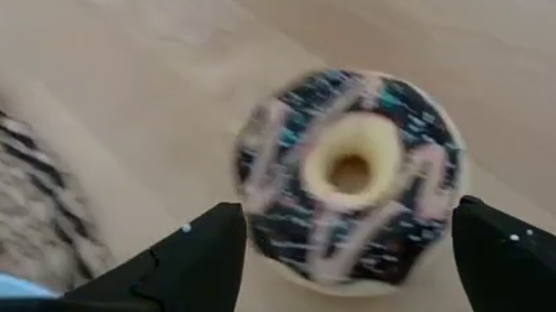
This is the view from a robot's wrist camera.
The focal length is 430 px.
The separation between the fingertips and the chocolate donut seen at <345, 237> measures 2.4 cm.
